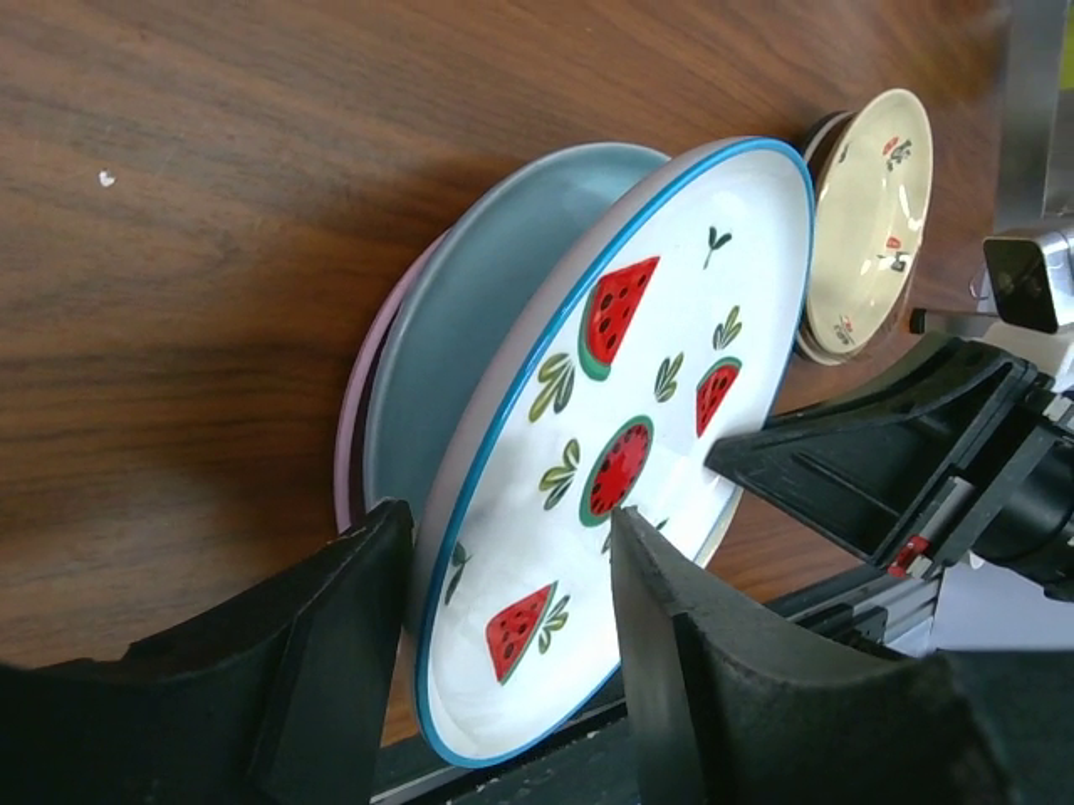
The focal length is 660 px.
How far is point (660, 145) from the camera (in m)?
0.304
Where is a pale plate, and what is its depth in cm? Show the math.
Pixel: (875, 185)
Edges: (856, 352), (884, 93)
Apparent size = √((884 − 856)² + (352 − 93)²) = 261 px
Physical size ≈ 15.2 cm
Depth = focal length × physical size ÷ apparent size = 660 × 15.2 ÷ 261 = 38.4 cm
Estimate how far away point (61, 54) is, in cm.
15.4
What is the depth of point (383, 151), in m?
0.213
